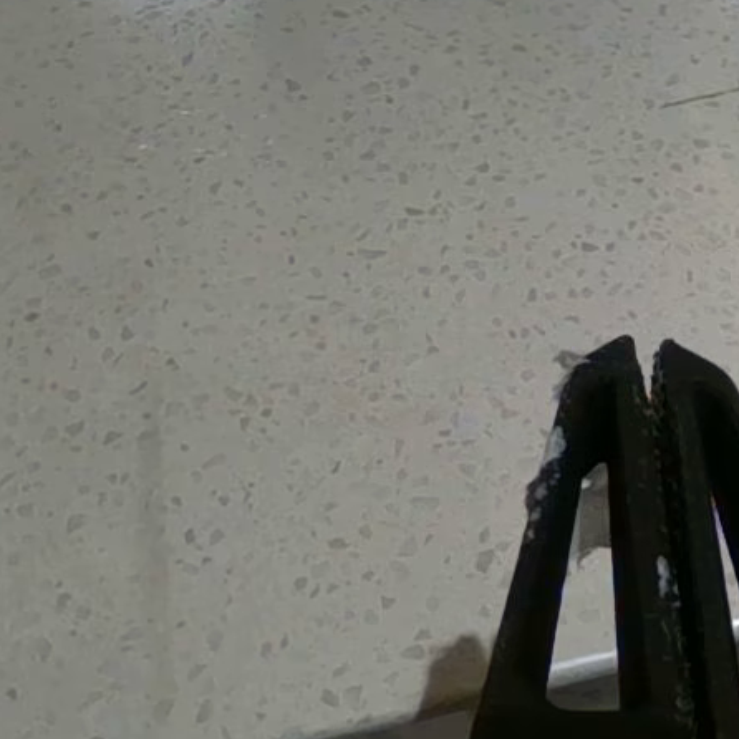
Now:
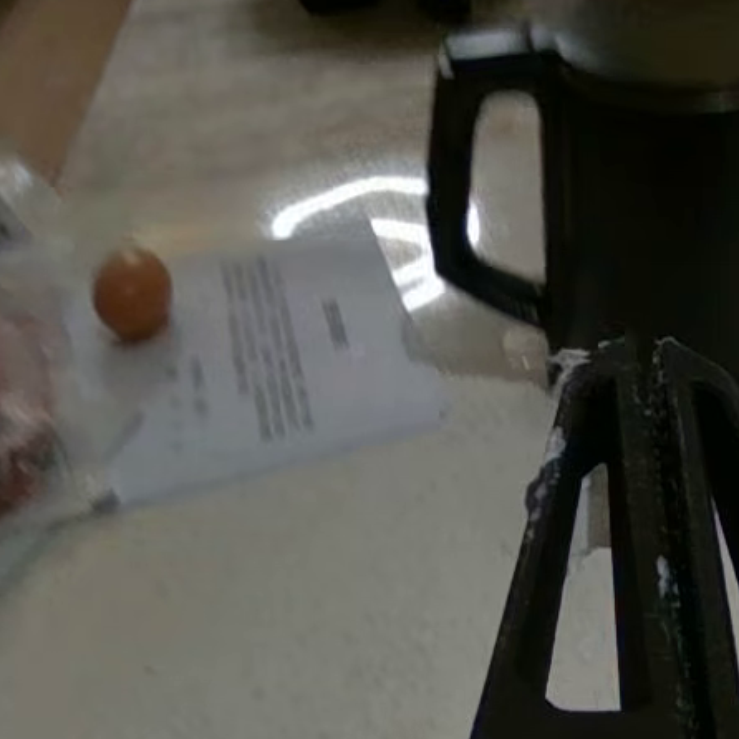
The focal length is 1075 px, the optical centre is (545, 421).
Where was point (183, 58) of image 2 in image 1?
out of view
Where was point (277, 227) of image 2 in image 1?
out of view
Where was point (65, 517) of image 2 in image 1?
out of view
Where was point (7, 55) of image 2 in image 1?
out of view
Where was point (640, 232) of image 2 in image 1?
out of view
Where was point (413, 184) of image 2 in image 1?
out of view
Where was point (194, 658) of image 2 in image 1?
out of view
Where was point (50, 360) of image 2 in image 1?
out of view
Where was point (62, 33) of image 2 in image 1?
out of view
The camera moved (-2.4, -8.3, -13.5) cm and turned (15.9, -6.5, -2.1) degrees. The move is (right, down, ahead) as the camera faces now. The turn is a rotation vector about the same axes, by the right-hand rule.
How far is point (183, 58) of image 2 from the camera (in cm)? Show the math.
Match in image 1: out of view, so can't triangulate
Estimated depth ≈ 287.5 cm
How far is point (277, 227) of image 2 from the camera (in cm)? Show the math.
Match in image 1: out of view, so can't triangulate
Estimated depth ≈ 68.1 cm
